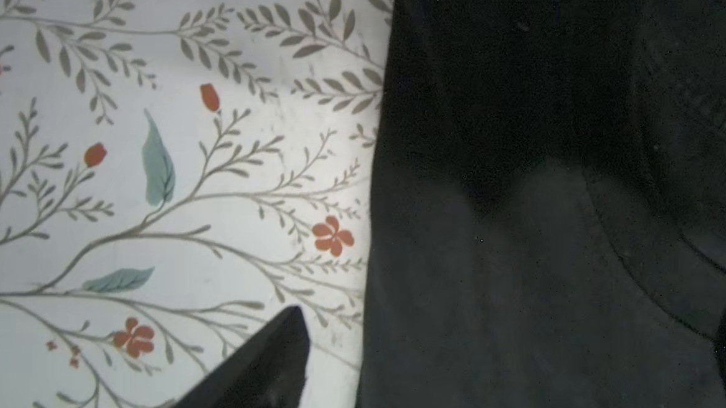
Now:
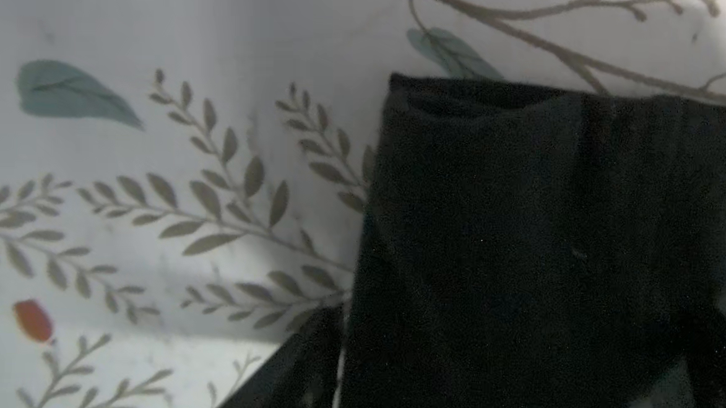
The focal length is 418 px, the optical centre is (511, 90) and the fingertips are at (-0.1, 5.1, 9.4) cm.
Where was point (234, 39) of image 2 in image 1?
out of view
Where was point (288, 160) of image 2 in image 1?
out of view
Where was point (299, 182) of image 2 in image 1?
[361, 11]
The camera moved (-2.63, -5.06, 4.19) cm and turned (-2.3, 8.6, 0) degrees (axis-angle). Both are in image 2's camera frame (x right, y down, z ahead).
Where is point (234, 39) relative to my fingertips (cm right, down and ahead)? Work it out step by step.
Match in image 1: out of view, so can't triangulate
Depth ≈ 8.7 cm
Right of the camera = (x − centre x) × depth ÷ focal length = (234 − 511) × 8.7 ÷ 418 = -5.8 cm
Down from the camera = (y − centre y) × depth ÷ focal length = (39 − 90) × 8.7 ÷ 418 = -1.1 cm
Offset = (right, down, depth) − fingertips = (-5.8, -1.1, 8.7) − (-0.1, 5.1, 9.4) = (-5.7, -6.2, -0.7) cm
If I closed now, would that point be between the fingertips? no
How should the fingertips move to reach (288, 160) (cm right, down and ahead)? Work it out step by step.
Match in image 1: out of view, so can't triangulate
Depth ≈ 9.1 cm
Right of the camera = (x − centre x) × depth ÷ focal length = (288 − 511) × 9.1 ÷ 418 = -4.9 cm
Down from the camera = (y − centre y) × depth ÷ focal length = (160 − 90) × 9.1 ÷ 418 = 1.5 cm
Offset = (right, down, depth) − fingertips = (-4.9, 1.5, 9.1) − (-0.1, 5.1, 9.4) = (-4.8, -3.6, -0.3) cm
If I closed now, would that point be between the fingertips? no
